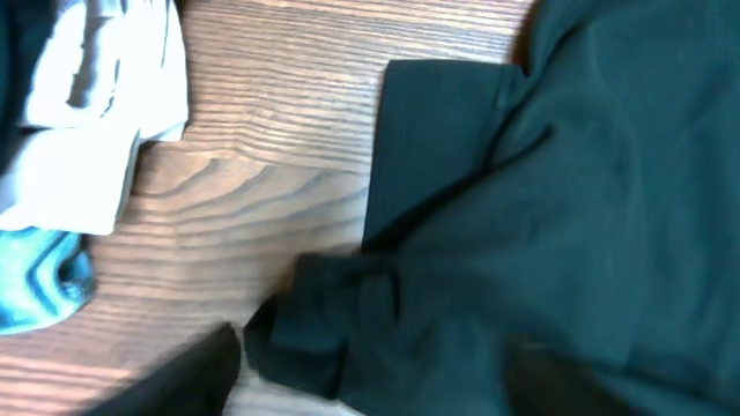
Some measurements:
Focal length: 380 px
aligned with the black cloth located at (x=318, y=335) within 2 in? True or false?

False.

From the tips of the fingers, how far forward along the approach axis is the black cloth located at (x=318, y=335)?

Approx. 3.2 in.

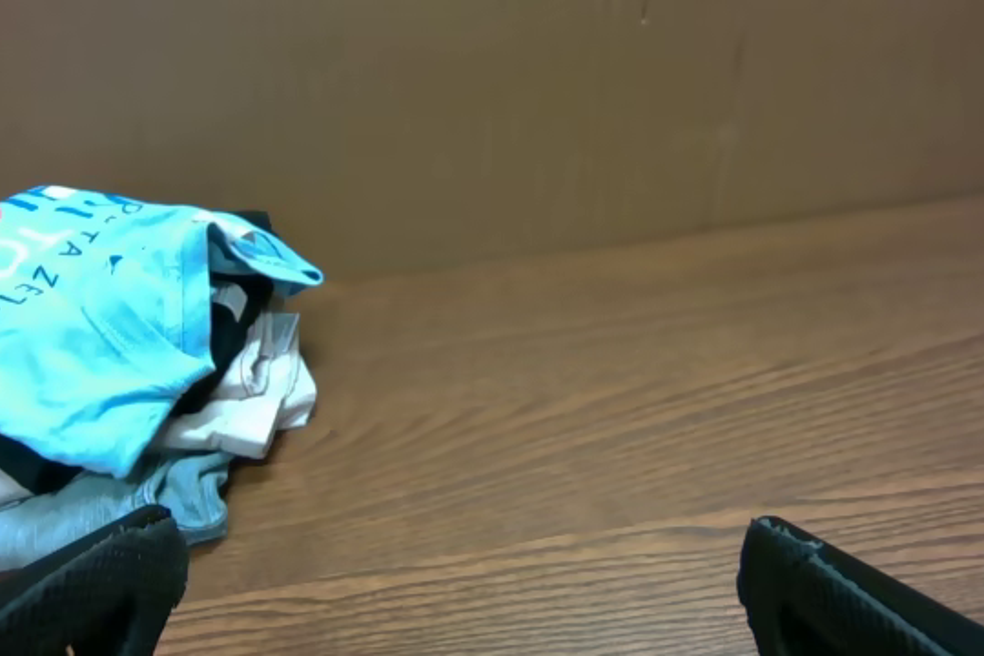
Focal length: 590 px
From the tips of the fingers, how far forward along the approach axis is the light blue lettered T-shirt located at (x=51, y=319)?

Approx. 8.5 in.

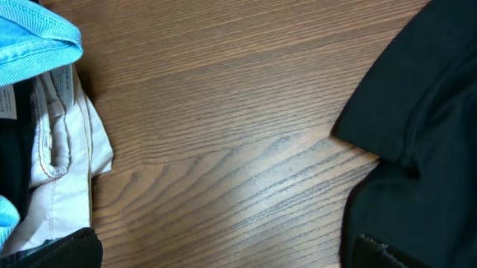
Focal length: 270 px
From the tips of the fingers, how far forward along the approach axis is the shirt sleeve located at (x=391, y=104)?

Approx. 6.9 in.

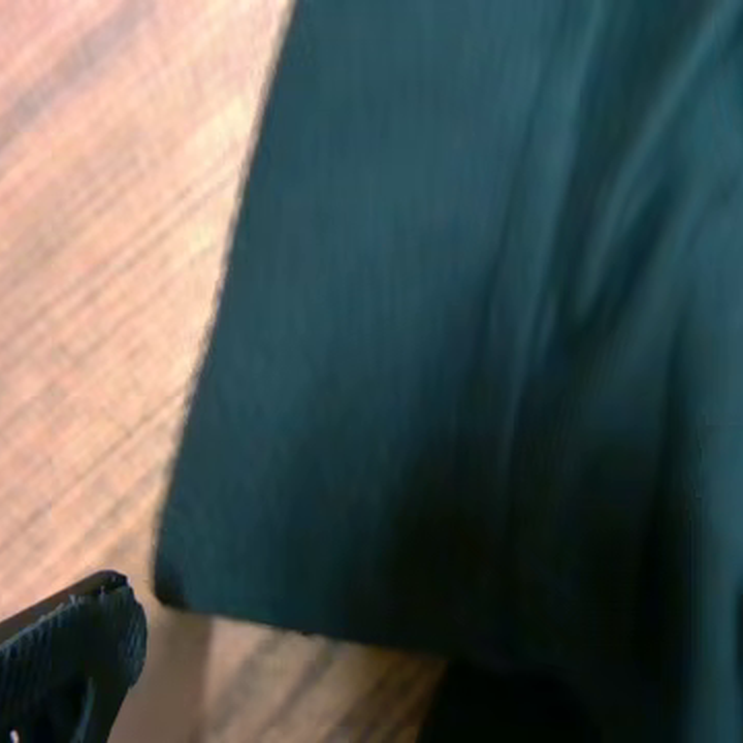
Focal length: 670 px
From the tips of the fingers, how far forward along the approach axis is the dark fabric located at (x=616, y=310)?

Approx. 1.5 in.

